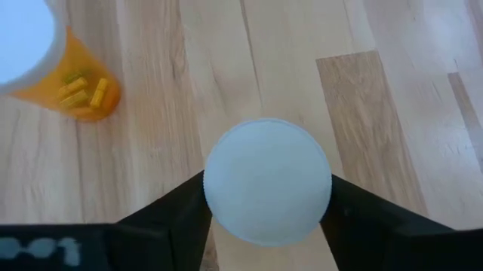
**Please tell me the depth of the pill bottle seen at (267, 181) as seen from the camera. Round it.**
8cm, roughly.

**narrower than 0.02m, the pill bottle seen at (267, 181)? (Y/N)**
N

